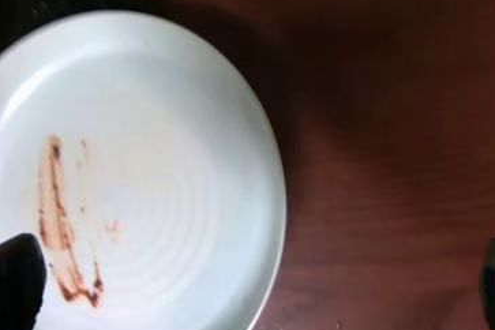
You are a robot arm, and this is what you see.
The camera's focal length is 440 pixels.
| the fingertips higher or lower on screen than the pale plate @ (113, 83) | lower |
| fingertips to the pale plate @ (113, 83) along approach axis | 15.2 centimetres |
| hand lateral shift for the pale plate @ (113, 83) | 7.8 centimetres left |
